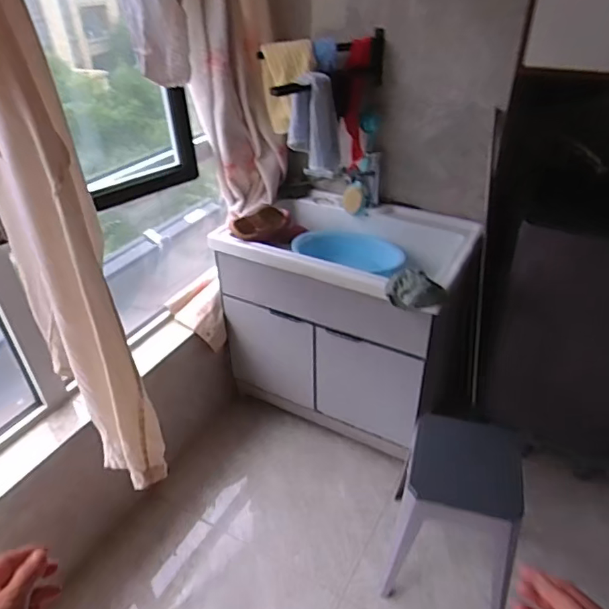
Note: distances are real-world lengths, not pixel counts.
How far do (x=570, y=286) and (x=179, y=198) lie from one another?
1.505m

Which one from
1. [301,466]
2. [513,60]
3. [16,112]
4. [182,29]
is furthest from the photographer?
[301,466]

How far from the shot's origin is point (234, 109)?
5.672ft

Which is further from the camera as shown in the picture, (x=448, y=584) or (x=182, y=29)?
(x=448, y=584)

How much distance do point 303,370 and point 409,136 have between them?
2.883 feet

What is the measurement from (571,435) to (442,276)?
0.799 meters

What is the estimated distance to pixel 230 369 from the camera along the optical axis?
75.40 inches

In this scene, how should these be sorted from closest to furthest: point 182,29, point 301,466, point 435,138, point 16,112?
1. point 16,112
2. point 182,29
3. point 435,138
4. point 301,466

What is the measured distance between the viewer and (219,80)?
1601mm

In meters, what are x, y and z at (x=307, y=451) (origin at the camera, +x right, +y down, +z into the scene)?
(0.014, 0.555, 1.859)

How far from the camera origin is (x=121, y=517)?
153.4 cm

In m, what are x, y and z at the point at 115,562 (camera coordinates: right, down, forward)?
(-0.579, 0.791, 1.524)

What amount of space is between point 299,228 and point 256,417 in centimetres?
76.5

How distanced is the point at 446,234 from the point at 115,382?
1.236 meters

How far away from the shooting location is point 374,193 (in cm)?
178.1

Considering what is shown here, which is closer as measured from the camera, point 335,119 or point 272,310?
point 335,119

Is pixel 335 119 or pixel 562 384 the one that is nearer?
pixel 335 119

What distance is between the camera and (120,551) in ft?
5.033

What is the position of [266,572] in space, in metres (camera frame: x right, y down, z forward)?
(-0.120, 0.844, 1.548)

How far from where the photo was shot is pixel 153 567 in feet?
5.377

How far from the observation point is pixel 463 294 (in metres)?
1.719

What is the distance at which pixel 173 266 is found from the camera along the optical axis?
81.73 inches

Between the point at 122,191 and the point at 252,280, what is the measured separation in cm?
49.2
